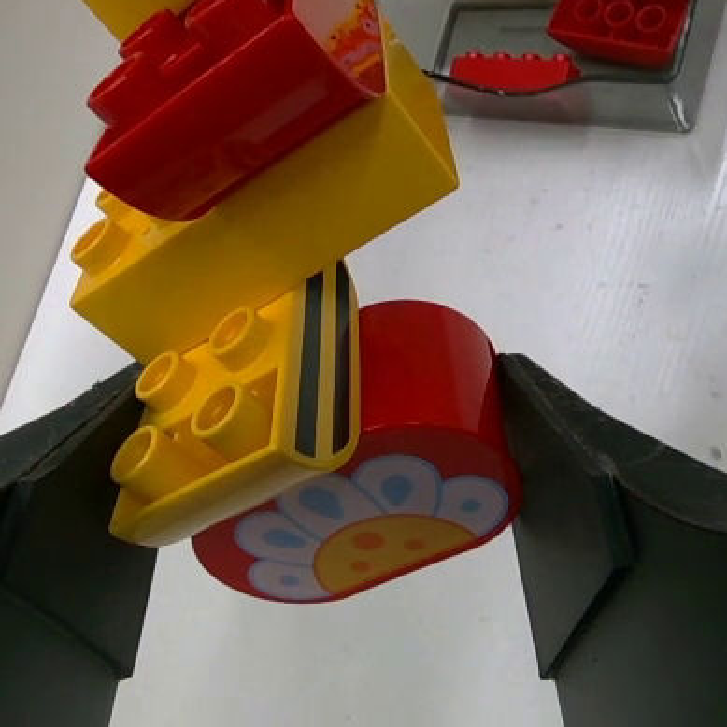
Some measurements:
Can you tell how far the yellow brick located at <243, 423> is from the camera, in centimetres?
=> Maybe 9 cm.
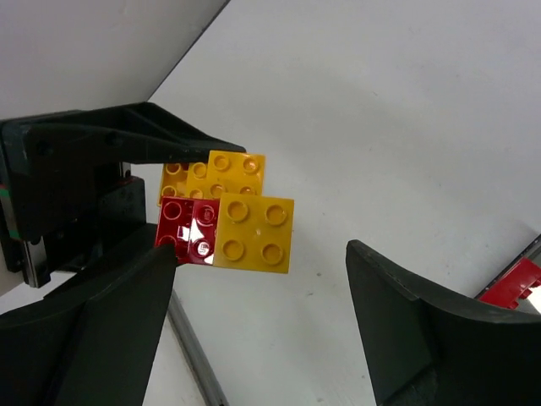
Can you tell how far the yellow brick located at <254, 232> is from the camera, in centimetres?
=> Maybe 15 cm.
